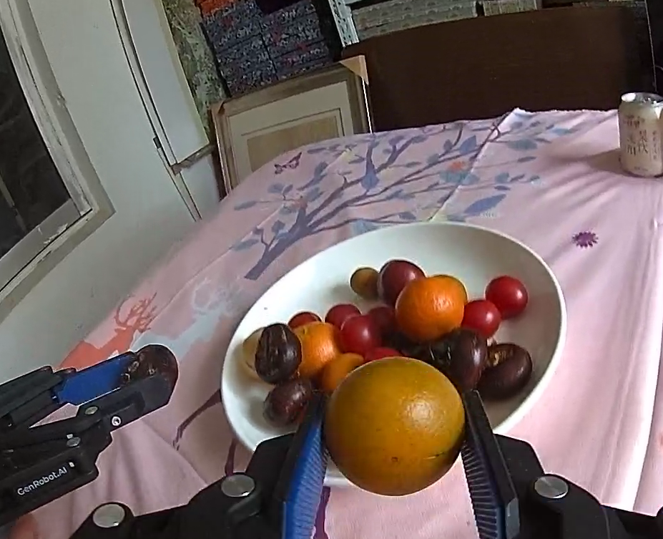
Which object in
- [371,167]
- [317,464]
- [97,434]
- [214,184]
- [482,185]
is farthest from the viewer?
[214,184]

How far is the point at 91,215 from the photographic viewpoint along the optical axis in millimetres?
1384

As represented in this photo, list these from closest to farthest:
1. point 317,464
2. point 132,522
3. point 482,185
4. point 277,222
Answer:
1. point 132,522
2. point 317,464
3. point 482,185
4. point 277,222

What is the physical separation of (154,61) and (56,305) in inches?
36.25

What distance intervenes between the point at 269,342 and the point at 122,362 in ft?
0.324

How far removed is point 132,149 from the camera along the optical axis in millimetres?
1433

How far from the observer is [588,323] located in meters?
0.281

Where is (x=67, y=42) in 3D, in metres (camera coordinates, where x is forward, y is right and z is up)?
(1.149, -0.921, 0.761)

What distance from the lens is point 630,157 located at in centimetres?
41.3

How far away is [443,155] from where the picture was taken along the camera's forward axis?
0.618 metres

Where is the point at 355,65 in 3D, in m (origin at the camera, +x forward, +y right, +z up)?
(1.283, 0.059, 0.641)

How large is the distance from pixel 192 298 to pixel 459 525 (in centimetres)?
40.4

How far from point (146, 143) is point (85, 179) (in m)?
0.265

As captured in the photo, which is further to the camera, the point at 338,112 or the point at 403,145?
the point at 338,112

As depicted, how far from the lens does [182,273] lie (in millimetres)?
575

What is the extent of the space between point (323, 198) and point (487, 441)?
0.561 m

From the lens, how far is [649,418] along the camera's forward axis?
0.199m

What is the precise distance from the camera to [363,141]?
77.3cm

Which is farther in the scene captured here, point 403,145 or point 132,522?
point 403,145

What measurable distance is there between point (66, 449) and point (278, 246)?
41.2 cm

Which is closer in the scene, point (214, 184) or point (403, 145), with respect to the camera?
point (403, 145)

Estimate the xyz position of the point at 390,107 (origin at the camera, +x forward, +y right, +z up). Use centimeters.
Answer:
(132.8, 17.6, 51.5)

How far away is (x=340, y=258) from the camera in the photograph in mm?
418
